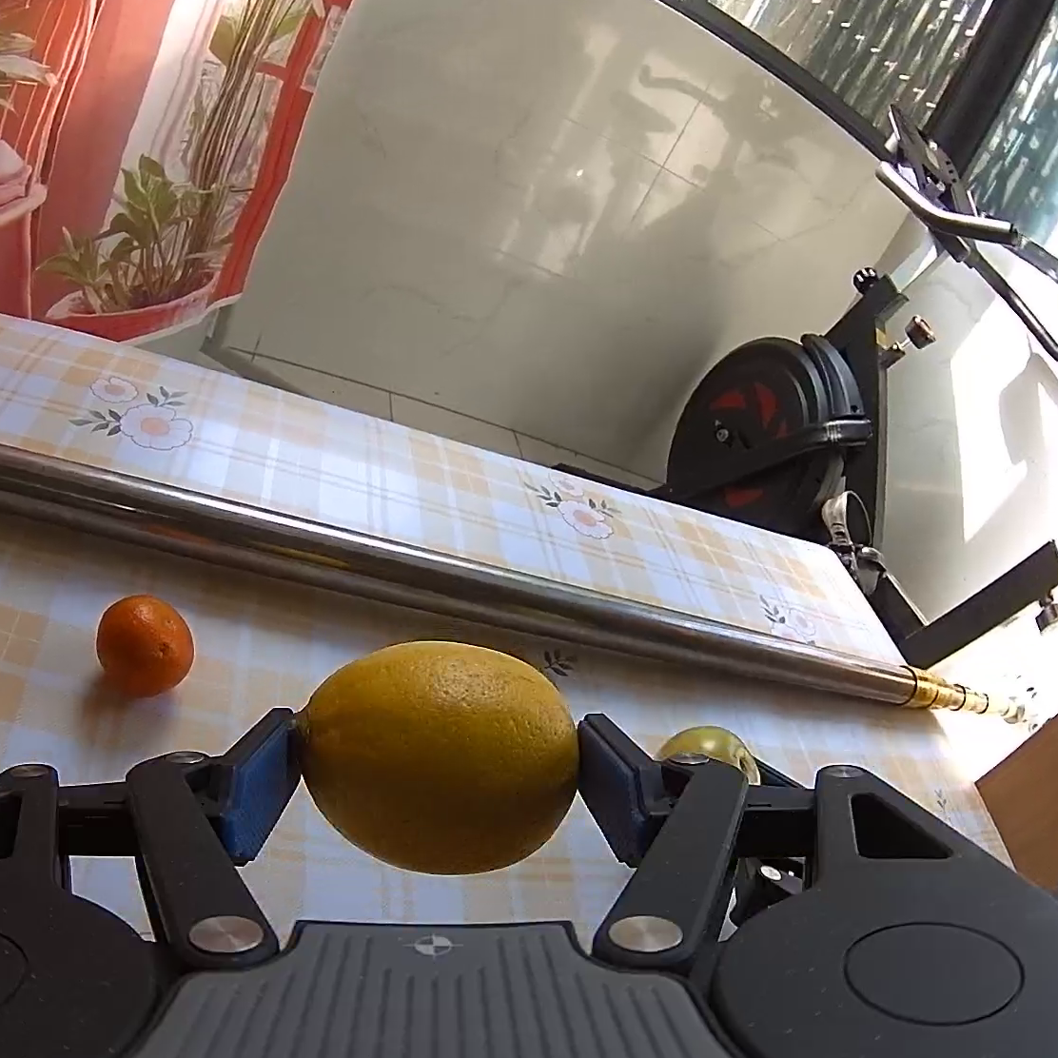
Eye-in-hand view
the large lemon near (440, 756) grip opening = 5.2 centimetres.
